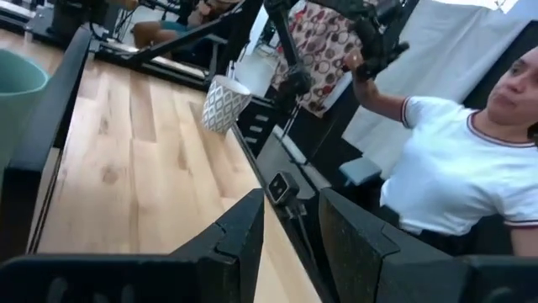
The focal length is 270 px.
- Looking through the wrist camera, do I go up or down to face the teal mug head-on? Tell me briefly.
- Needs to go up.
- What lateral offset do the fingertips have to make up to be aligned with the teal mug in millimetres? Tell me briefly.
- Should be 213 mm to the left.
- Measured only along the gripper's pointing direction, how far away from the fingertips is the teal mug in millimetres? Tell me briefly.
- Looks like 132 mm.
